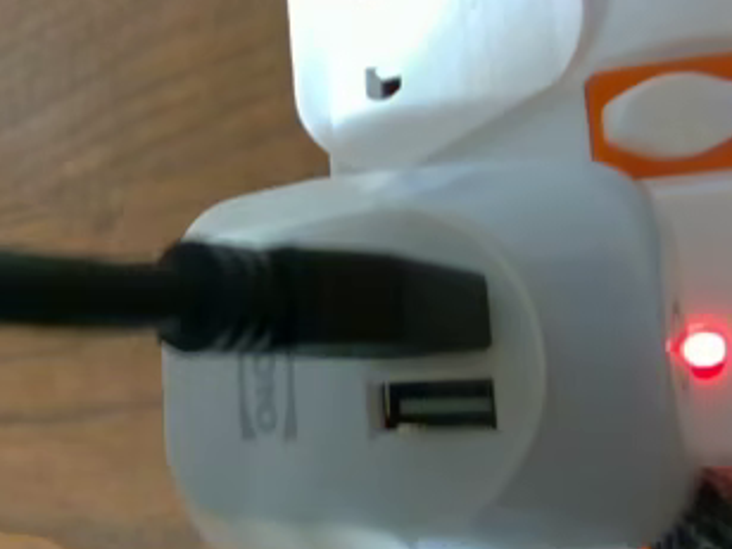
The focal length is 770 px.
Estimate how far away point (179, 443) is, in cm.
10.4
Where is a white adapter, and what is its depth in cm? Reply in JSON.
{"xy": [495, 455], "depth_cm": 7.9}
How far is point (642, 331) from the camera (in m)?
0.08
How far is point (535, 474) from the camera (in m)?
0.08
